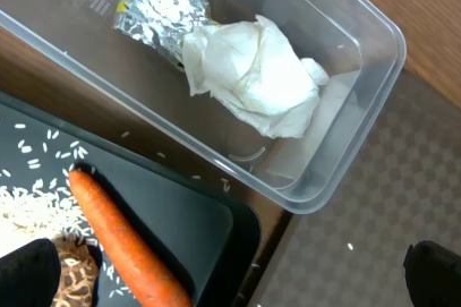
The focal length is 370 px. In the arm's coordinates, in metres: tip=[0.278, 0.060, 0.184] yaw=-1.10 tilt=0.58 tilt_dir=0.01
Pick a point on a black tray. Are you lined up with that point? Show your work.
Black tray: pixel (199, 227)
Going straight down, the gripper lands at: (162, 186)
Offset right in the picture ≈ 0.030 m
Offset up in the picture ≈ -0.032 m
Picture right, in the arm's axes = (cos(yaw), sin(yaw)) = (cos(-1.10), sin(-1.10)) = (0.454, -0.891)
Picture up, in the arm's axes = (-sin(yaw), cos(yaw)) = (0.891, 0.454)
Move = offset right × picture right + offset up × picture up = 0.030 × (0.454, -0.891) + (-0.032) × (0.891, 0.454) = (-0.015, -0.041) m
Target = tip + move = (0.278, 0.060) + (-0.015, -0.041) = (0.263, 0.019) m
Distance to move = √((-0.015)² + (-0.041)²) = 0.044 m
Lined up (within 0.02 m)? 0.044 ≥ 0.02, so no
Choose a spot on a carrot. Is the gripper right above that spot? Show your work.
Carrot: pixel (154, 284)
Going straight down, the gripper lands at: (162, 186)
Offset right in the picture ≈ -0.006 m
Offset up in the picture ≈ -0.065 m
Picture right, in the arm's axes = (cos(yaw), sin(yaw)) = (cos(-1.10), sin(-1.10)) = (0.454, -0.891)
Picture up, in the arm's axes = (-sin(yaw), cos(yaw)) = (0.891, 0.454)
Move = offset right × picture right + offset up × picture up = -0.006 × (0.454, -0.891) + (-0.065) × (0.891, 0.454) = (-0.061, -0.024) m
Target = tip + move = (0.278, 0.060) + (-0.061, -0.024) = (0.217, 0.036) m
Distance to move = √((-0.061)² + (-0.024)²) = 0.066 m
Lined up (within 0.02 m)? 0.066 ≥ 0.02, so no
